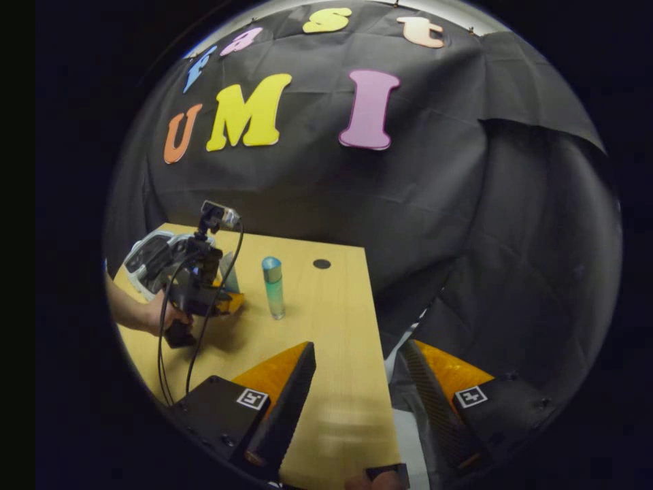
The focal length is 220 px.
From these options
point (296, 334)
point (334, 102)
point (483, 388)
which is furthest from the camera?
point (334, 102)

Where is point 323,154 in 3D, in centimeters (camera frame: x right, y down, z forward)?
(-1.8, -34.5, 69.4)

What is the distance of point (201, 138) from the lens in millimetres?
659

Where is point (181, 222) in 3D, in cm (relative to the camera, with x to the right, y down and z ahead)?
(-62.3, -12.6, 80.9)

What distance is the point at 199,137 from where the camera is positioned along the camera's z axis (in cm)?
65.7

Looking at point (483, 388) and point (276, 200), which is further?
point (276, 200)

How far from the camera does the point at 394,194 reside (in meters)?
0.744

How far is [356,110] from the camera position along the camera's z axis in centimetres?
62.1

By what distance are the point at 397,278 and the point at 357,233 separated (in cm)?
28.0

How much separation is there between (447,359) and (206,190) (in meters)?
0.907

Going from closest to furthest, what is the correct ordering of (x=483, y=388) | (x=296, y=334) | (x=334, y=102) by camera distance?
1. (x=483, y=388)
2. (x=296, y=334)
3. (x=334, y=102)

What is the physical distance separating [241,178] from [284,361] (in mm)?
774

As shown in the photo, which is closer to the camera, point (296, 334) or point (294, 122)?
point (296, 334)

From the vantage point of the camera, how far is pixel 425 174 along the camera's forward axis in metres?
0.705

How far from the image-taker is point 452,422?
0.155 feet

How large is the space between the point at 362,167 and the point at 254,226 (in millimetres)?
459

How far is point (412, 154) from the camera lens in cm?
67.7

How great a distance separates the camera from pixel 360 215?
2.571 ft

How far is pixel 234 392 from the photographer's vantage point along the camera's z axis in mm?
71

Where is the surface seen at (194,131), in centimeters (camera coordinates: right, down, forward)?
(-53.3, -51.2, 64.9)

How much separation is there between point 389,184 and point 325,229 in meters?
0.292

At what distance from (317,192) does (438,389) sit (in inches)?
29.21
